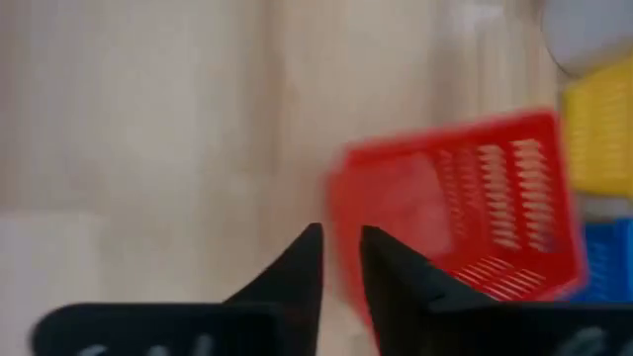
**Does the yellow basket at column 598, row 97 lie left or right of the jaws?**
Right.

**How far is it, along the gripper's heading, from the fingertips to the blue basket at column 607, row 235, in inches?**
4.2 inches.

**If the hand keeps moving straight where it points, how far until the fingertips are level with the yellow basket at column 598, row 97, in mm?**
166 millimetres.

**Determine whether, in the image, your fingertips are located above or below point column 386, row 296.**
Above.

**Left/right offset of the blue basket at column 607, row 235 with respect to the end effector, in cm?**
20.1 centimetres right.

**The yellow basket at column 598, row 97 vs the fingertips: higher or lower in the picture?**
Higher.

